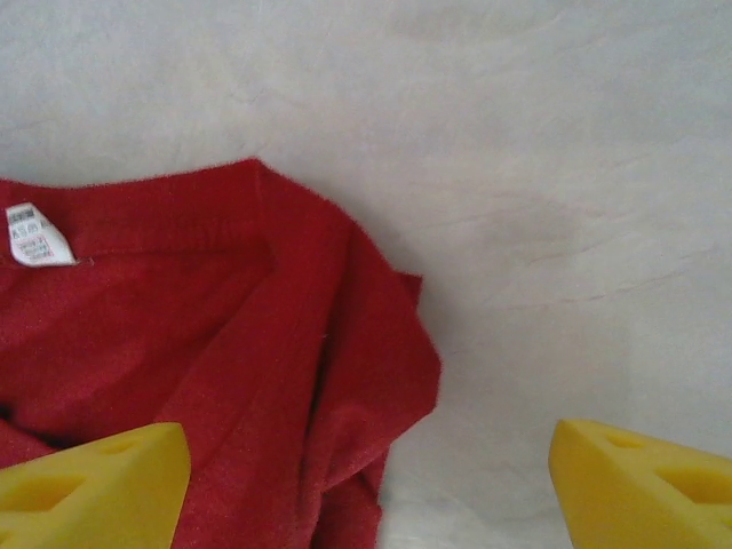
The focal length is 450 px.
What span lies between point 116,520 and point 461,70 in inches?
5.41

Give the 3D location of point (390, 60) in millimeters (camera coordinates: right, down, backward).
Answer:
(9, -68, -140)

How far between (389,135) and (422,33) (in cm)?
3.2

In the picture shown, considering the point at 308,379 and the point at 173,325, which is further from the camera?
the point at 173,325

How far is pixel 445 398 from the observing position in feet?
0.468

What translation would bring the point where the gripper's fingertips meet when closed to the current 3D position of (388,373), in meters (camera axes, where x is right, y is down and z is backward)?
(0.006, -0.008, -0.034)

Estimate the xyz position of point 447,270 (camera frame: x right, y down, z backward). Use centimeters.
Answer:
(2.7, -0.2, -14.0)

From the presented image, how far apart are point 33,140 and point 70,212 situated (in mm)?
64

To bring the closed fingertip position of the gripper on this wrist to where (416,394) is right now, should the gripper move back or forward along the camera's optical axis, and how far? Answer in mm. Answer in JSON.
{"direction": "forward", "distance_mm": 35}

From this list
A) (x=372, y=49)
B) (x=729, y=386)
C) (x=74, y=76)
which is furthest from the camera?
(x=74, y=76)

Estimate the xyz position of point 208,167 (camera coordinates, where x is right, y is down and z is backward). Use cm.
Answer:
(-5.1, -3.6, -14.9)

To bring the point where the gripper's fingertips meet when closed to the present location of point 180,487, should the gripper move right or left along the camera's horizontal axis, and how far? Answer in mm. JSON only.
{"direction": "left", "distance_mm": 39}

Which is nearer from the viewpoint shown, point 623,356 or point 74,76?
point 623,356

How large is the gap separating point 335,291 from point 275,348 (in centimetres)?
2.4

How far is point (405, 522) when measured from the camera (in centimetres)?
15.0

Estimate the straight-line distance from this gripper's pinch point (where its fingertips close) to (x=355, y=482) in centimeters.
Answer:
6.0

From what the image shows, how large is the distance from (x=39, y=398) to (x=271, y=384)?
0.314 ft

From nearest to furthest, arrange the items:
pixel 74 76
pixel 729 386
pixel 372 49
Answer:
pixel 729 386
pixel 372 49
pixel 74 76

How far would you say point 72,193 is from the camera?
15.6 cm

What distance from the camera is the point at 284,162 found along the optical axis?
0.507 ft

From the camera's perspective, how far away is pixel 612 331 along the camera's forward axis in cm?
12.6

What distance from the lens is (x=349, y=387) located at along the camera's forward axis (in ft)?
0.412

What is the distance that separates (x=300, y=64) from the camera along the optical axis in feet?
0.492

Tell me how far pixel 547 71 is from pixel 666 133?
0.036m

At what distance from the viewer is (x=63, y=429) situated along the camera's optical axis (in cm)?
15.7

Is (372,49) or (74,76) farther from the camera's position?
(74,76)

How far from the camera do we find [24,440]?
157mm
